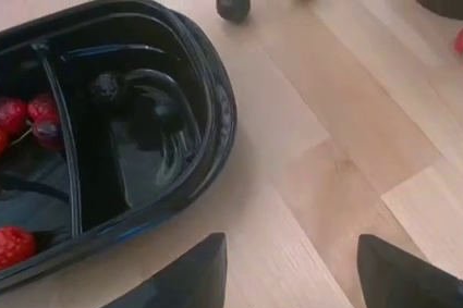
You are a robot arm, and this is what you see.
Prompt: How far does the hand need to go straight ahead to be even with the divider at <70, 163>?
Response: Close to 9.0 centimeters.

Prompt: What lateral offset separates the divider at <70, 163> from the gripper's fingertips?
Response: Roughly 11.7 centimeters left for the divider at <70, 163>.

